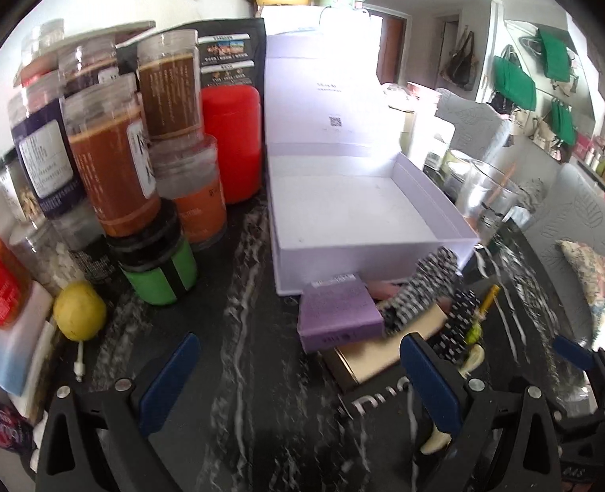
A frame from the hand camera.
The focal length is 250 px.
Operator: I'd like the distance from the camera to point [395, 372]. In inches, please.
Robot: I'd estimate 5.9 inches.
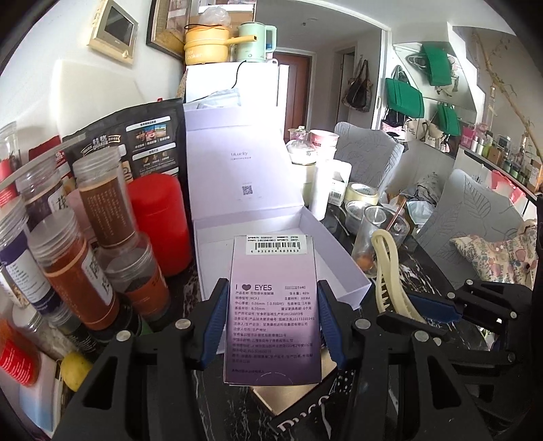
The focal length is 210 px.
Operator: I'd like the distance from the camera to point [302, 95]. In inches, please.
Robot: I'd estimate 126.9 inches.
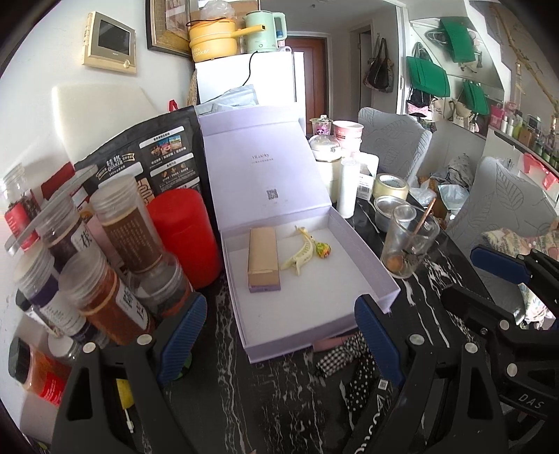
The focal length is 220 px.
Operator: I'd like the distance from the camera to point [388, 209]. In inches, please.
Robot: I'd estimate 18.0 inches.
